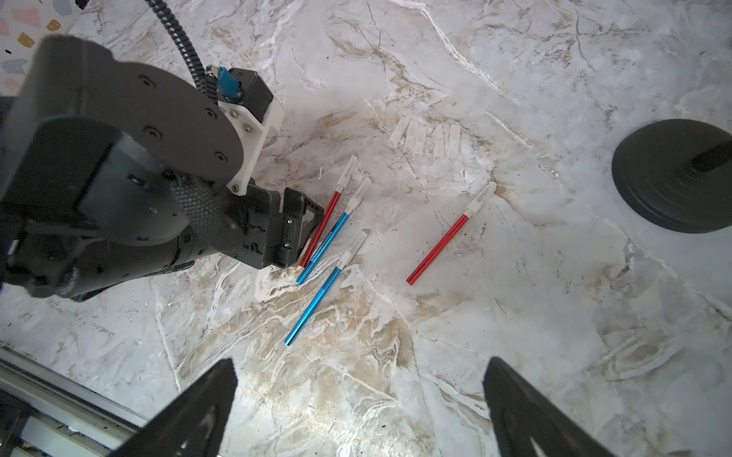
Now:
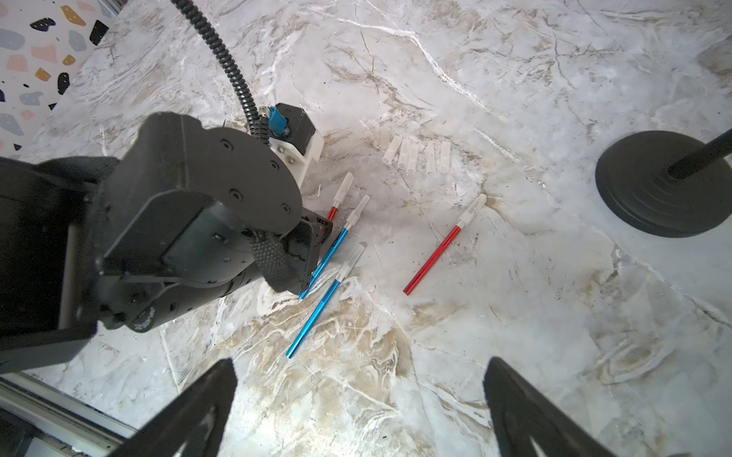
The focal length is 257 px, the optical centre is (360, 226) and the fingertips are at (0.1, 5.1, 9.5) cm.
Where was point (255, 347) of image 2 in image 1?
[253, 333]
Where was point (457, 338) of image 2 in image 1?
[460, 330]
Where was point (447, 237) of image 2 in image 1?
[453, 226]
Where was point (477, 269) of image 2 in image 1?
[484, 260]
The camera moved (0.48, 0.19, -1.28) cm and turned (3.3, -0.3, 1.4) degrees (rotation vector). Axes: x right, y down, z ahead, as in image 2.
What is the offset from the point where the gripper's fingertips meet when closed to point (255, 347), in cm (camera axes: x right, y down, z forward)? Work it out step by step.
Match in image 1: (253, 333)
Lens distortion: small
With the camera's turn undone = (253, 333) rotated by (-3.3, 0.3, -1.4) degrees = (255, 353)
Parallax in y = 353 − 347 = 6 px, too small to triangulate
Estimated depth ≈ 29.7 cm
Right of the camera ≈ -12.2 cm
Down from the camera ≈ 13.0 cm
Offset = (right, down, depth) − fingertips = (-12.2, 13.0, 29.7) − (0.1, 5.1, 9.5) = (-12.3, 7.9, 20.2) cm
Between the fingers? no
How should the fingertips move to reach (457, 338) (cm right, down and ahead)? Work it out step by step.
Match in image 1: (460, 330)
Lens distortion: small
With the camera's turn undone = (460, 330) rotated by (-3.3, 0.3, -1.4) degrees = (467, 345)
Parallax in x = 467 − 457 = 10 px
Pixels from centre = 467 − 360 = 107 px
Depth = (focal length × move right − pixels from centre × move ahead) / parallax = (257 × 0.48 − 107 × (-1.28)) / 10 = (123.36 − (-136.96)) / 10 = 260.32 / 10 = 26.0 cm
Right of the camera ≈ 9.8 cm
Down from the camera ≈ 10.5 cm
Offset = (right, down, depth) − fingertips = (9.8, 10.5, 26.0) − (0.1, 5.1, 9.5) = (9.7, 5.4, 16.5) cm
Between the fingers? no
